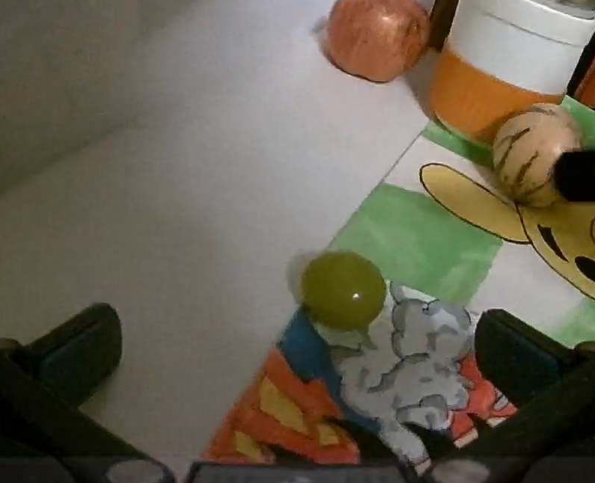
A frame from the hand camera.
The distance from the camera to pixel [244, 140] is 25.1 cm.
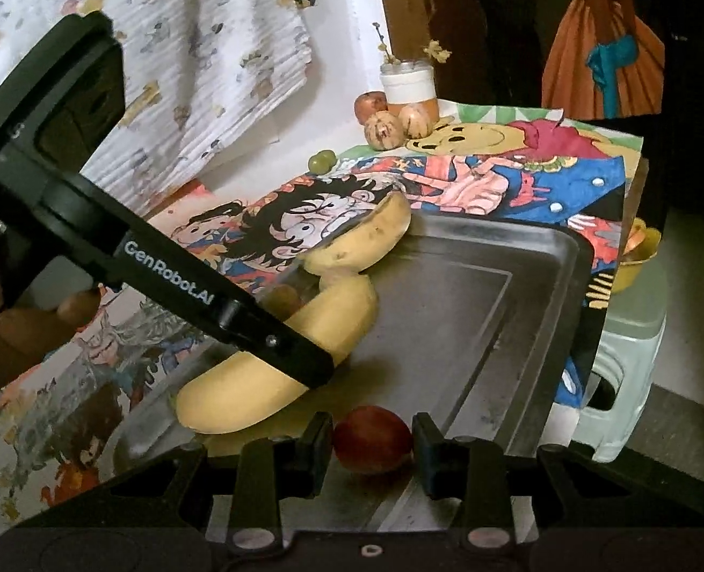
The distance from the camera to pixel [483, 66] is 70.5 cm.
